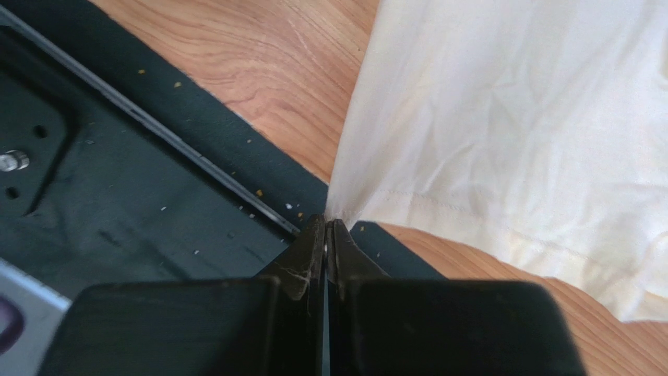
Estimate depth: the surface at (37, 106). 15.3 centimeters
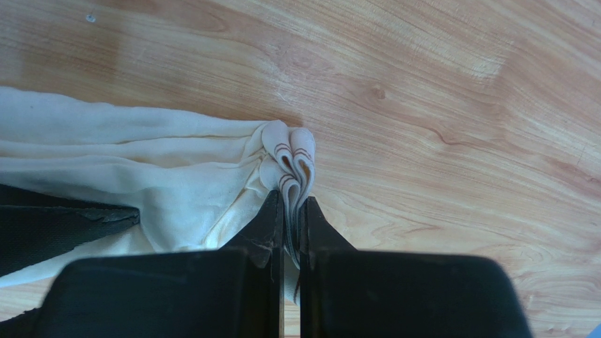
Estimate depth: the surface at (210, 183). 14.8 centimeters
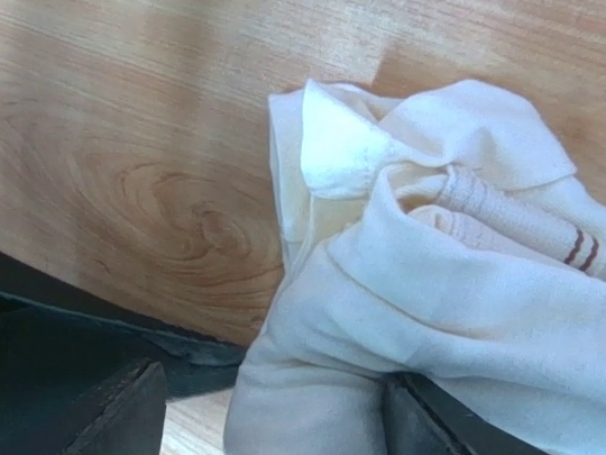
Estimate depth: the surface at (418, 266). 12.6 centimeters
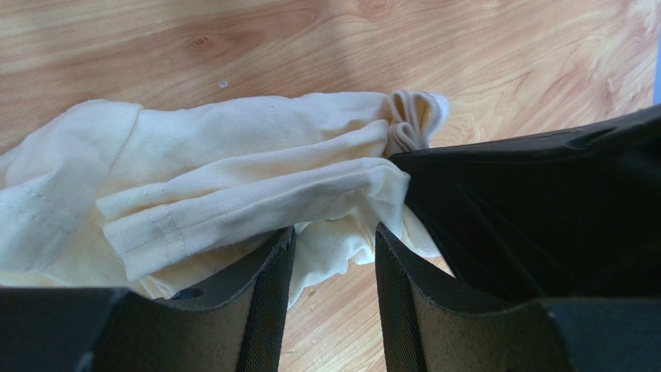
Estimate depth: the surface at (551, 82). 27.6 centimeters
